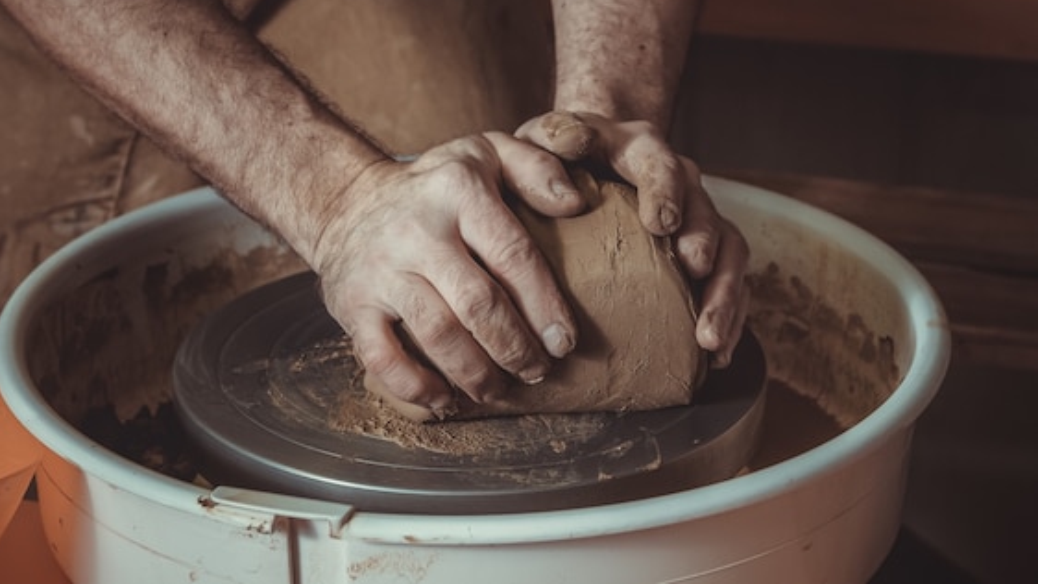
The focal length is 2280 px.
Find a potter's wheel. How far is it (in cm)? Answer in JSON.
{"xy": [390, 462], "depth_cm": 123.5}
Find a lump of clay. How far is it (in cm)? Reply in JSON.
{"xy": [610, 315], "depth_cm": 124.8}
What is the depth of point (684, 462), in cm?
123.8
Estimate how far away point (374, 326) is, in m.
1.22
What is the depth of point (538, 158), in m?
1.26
